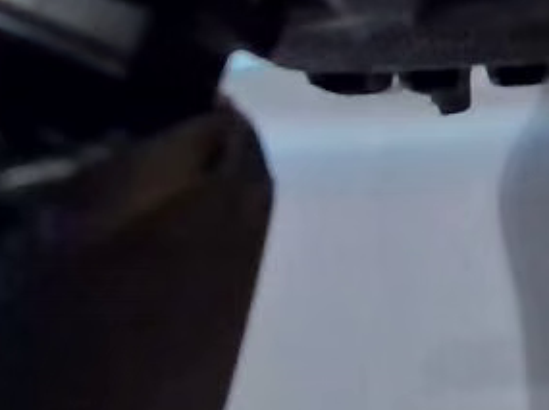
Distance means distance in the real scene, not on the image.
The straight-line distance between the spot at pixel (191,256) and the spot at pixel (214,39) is 2.4 cm.
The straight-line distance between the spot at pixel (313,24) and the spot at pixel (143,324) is 3.7 cm.
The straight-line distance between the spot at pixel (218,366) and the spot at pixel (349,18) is 4.9 cm.
